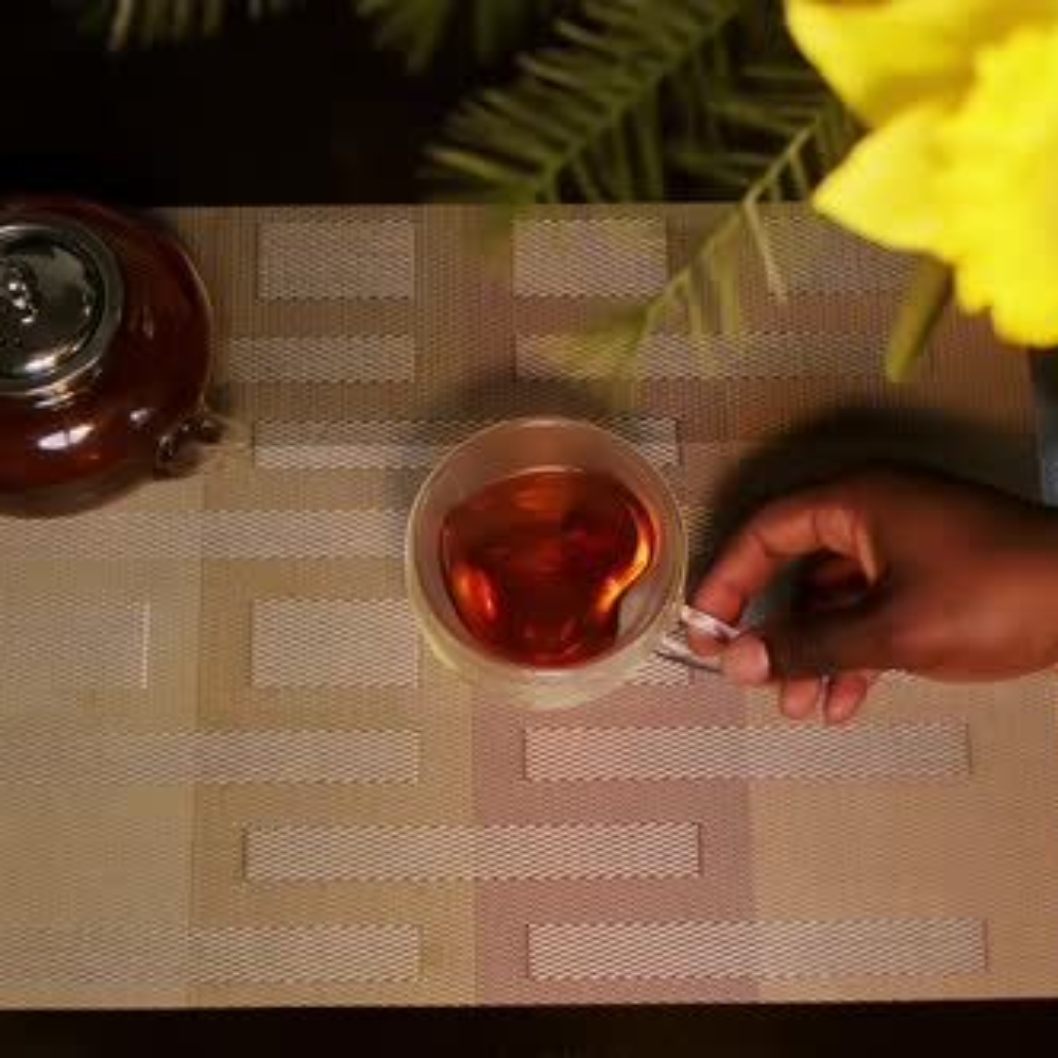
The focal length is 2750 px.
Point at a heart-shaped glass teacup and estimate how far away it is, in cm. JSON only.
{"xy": [632, 594], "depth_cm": 98.8}
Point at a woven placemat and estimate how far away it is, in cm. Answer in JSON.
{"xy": [390, 791], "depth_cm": 102.7}
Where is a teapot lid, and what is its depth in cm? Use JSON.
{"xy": [23, 304], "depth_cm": 92.4}
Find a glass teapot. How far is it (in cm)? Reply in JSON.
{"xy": [36, 348], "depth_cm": 91.9}
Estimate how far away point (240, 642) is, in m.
1.042
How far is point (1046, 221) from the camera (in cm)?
65.6
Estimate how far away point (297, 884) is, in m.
1.020
